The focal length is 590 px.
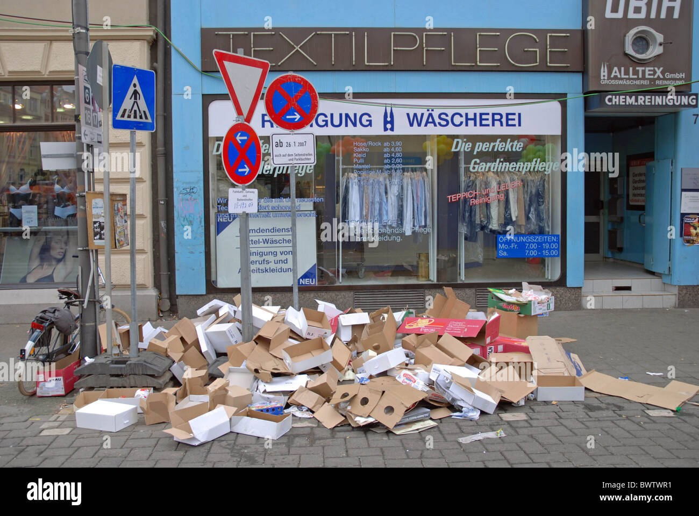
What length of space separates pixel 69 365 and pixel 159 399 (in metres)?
1.47

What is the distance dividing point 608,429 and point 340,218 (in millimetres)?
5437

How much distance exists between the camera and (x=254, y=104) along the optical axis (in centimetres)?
598

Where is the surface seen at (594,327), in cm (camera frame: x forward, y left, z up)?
(823, -343, -98)

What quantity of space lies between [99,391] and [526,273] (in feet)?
21.8

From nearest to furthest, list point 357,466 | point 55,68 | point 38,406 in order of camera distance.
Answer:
point 357,466 < point 38,406 < point 55,68

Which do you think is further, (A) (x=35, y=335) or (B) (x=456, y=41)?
(B) (x=456, y=41)

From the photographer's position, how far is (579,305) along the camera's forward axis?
9.40 meters

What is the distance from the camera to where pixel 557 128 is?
9242 millimetres

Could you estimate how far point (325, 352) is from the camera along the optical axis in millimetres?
5879

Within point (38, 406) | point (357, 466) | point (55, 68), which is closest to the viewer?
point (357, 466)

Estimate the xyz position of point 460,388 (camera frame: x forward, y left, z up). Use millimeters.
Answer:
(5086, -962, -1134)

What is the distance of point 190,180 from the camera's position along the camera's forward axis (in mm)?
8852

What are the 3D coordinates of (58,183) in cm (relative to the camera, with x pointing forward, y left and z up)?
(924, 458, 117)

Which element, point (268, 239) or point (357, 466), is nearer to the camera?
point (357, 466)

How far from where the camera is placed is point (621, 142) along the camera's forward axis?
11.8 m

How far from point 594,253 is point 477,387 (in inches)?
330

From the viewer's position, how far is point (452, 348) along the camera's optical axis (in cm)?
606

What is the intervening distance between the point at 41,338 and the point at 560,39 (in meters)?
8.20

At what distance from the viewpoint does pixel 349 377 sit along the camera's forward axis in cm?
593

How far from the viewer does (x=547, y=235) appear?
9.39 m

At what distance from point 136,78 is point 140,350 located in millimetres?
2946
